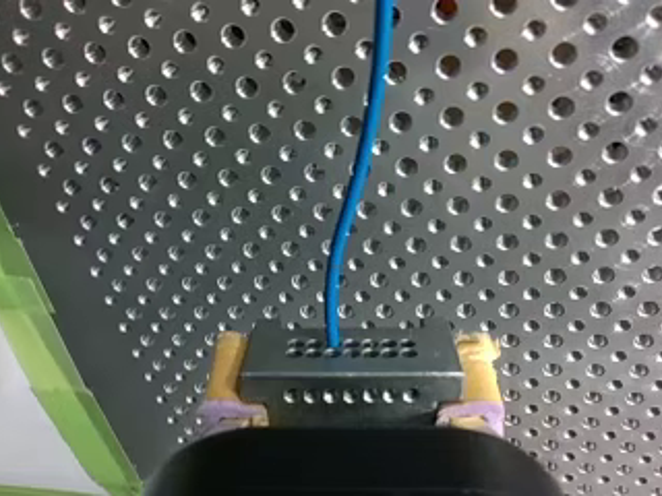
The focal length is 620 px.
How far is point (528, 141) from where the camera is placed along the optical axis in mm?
244

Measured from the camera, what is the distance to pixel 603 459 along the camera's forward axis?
13.57 inches

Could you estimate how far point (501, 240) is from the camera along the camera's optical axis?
0.275m

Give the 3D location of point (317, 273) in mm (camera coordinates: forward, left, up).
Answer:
(303, 7, -13)

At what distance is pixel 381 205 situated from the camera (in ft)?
0.896

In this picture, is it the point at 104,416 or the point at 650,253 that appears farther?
the point at 104,416

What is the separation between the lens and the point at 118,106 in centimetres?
27.2

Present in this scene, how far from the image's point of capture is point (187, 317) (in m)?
0.339

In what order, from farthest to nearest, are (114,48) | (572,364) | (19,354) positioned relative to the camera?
(19,354) → (572,364) → (114,48)

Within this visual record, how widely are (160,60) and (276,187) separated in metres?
0.069

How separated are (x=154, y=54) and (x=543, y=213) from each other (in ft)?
0.562

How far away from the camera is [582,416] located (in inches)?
12.84

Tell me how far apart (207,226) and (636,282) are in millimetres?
196

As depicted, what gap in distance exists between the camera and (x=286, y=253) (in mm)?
300

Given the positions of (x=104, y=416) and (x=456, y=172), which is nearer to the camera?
(x=456, y=172)

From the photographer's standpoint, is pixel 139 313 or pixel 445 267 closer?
pixel 445 267

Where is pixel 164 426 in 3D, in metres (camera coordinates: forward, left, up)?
(0.404, 0.108, -0.116)

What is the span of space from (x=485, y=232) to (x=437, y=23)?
92mm

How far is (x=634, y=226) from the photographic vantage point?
256mm

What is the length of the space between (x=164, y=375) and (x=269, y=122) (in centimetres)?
18.5

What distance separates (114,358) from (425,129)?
0.236m

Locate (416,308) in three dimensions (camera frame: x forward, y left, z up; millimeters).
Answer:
(305, -42, -30)

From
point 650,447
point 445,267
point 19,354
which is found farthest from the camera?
point 19,354
